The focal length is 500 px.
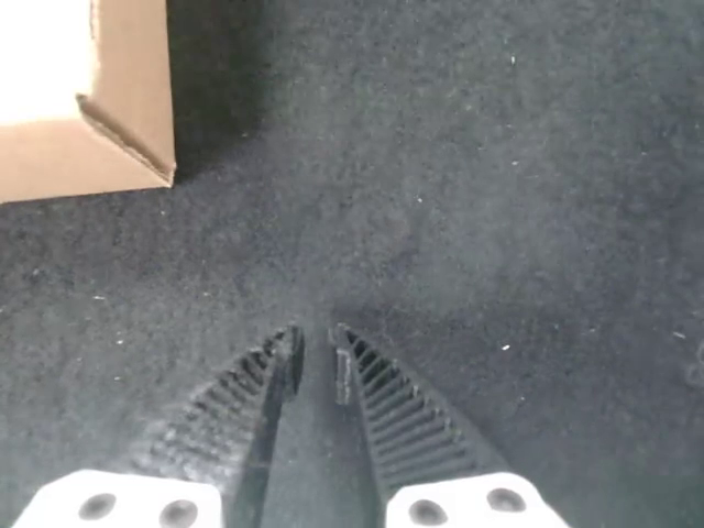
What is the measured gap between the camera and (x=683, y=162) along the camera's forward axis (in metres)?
0.14

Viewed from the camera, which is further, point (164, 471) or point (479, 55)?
point (479, 55)

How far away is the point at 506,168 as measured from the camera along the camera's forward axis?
14.7 cm

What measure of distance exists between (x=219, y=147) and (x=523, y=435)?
0.392ft

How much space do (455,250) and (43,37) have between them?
0.11m

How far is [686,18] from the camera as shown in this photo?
146 mm

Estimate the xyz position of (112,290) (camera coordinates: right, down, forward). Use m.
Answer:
(-0.067, 0.009, 0.144)

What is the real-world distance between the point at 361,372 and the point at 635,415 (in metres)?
0.08

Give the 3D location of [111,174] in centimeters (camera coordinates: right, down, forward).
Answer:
(-6.0, -2.2, 12.9)

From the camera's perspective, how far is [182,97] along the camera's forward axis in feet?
0.49

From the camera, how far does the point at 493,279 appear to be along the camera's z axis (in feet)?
0.47

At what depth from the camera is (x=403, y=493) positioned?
7.7cm

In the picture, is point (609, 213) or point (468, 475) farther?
point (609, 213)

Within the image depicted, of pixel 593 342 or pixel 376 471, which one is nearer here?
pixel 376 471

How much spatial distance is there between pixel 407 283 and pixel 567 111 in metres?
0.07

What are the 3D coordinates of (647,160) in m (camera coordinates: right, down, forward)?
(0.087, -0.028, 0.144)

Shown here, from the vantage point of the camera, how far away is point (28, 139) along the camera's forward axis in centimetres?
10.1

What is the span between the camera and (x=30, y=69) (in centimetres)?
9.3

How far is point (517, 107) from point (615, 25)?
38mm

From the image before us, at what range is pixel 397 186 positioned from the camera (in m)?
0.15

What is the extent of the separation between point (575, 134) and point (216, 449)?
0.13 m
